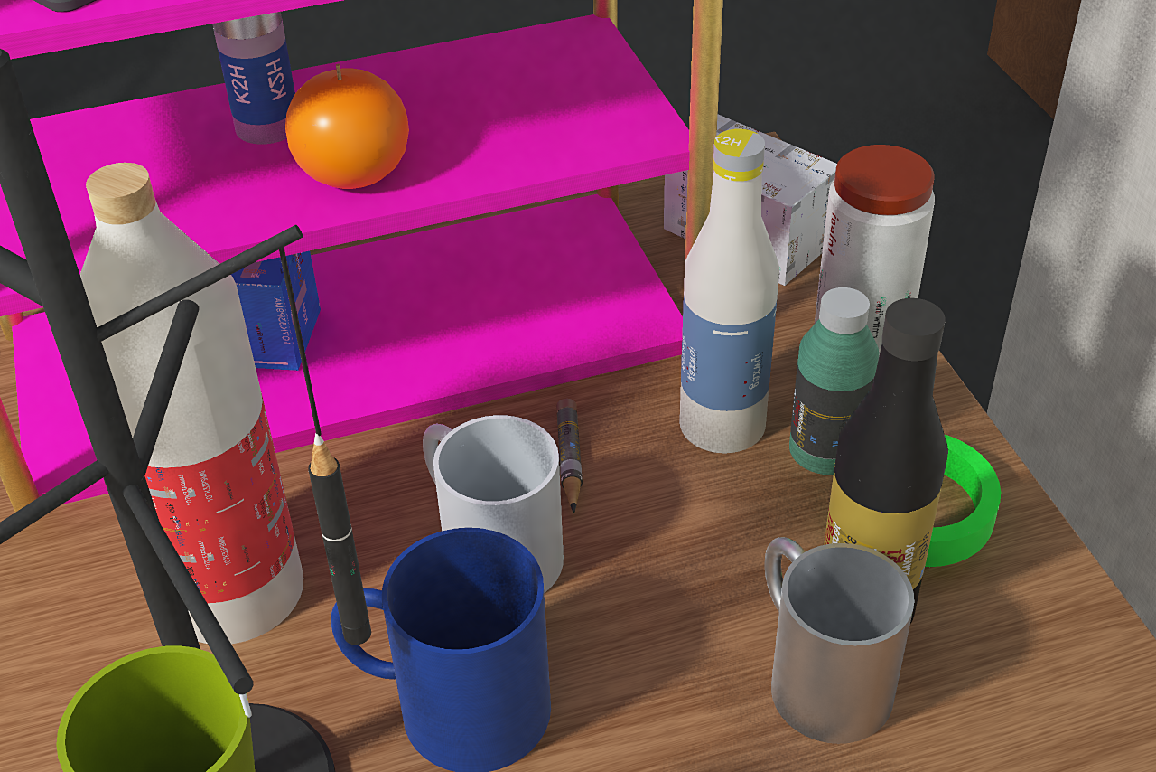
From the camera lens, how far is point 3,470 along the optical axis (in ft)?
3.090

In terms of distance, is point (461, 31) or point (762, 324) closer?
point (762, 324)

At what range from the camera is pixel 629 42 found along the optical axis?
8.561 ft

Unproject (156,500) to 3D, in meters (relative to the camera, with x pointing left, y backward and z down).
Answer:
(0.232, -0.812, 0.063)

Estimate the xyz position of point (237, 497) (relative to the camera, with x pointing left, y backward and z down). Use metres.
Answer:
(0.190, -0.825, 0.062)

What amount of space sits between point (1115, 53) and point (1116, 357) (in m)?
0.285

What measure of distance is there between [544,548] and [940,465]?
0.244 meters

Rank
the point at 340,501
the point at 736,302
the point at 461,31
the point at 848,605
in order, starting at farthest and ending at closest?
the point at 461,31
the point at 736,302
the point at 848,605
the point at 340,501

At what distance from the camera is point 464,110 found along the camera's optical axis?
100.4cm

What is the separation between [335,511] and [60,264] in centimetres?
17.9

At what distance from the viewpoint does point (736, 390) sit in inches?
38.09

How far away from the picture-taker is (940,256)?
214.1 centimetres

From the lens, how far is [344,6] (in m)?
2.727

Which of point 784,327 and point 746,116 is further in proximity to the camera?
point 746,116

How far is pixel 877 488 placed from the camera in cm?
79.9

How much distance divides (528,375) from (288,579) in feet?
0.789

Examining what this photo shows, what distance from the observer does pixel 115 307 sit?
73.3cm

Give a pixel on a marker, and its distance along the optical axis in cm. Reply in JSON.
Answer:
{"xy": [569, 449], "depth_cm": 99.3}

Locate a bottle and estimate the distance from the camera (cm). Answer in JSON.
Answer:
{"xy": [730, 305], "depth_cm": 91.8}
